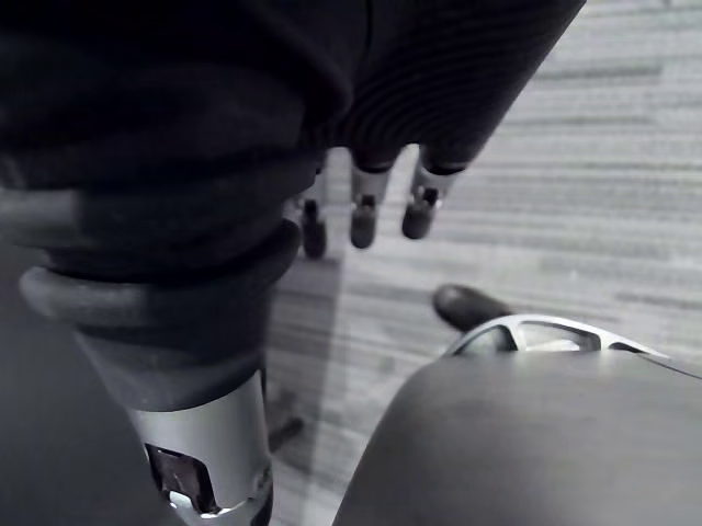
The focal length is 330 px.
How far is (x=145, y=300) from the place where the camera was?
0.056 metres

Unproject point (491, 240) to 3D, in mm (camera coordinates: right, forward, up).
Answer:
(228, 504, 54)

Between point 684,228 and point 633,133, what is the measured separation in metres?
0.142

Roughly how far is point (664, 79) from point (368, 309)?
1.711ft

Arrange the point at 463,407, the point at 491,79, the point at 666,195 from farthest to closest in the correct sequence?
the point at 666,195
the point at 463,407
the point at 491,79

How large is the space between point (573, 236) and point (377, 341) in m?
0.330

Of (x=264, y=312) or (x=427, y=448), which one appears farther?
(x=427, y=448)

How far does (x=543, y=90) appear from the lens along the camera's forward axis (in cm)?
48.0

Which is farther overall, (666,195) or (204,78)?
(666,195)

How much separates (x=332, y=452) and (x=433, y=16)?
645mm

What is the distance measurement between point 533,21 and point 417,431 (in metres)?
0.138

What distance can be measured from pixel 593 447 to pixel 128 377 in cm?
15.7

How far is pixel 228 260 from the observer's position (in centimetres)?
6.4

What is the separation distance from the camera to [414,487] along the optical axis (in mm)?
113

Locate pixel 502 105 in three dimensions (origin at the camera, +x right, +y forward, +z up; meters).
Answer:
(0.048, 0.100, 0.051)

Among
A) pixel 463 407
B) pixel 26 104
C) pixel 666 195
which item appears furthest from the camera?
pixel 666 195

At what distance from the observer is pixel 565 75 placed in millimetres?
470

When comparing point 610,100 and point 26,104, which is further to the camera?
point 610,100

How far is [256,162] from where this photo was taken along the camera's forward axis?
0.051 m

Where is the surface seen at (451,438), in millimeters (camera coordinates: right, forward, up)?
(43, 132, -65)

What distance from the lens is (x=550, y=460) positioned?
0.391 feet

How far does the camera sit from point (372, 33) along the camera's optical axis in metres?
0.060

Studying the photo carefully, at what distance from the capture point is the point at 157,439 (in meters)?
0.078
